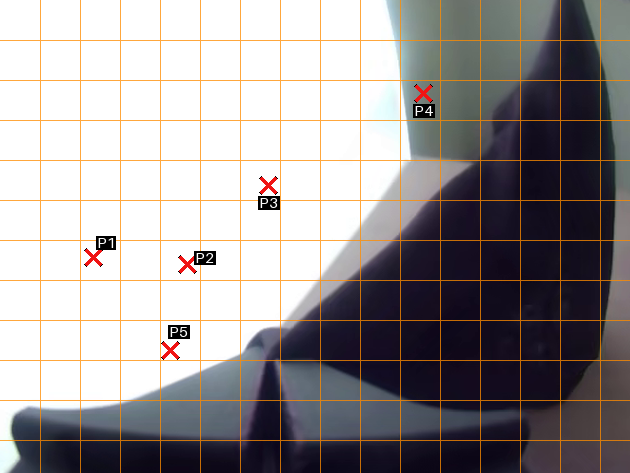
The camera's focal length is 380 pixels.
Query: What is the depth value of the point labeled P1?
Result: 404 millimeters
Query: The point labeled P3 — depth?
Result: 656 millimeters
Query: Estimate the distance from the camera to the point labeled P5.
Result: 526 millimeters
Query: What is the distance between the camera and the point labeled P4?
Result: 1269 millimeters
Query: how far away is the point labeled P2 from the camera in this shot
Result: 533 millimeters
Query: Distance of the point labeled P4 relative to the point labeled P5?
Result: 1190 millimeters
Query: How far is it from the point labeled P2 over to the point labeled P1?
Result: 154 millimeters
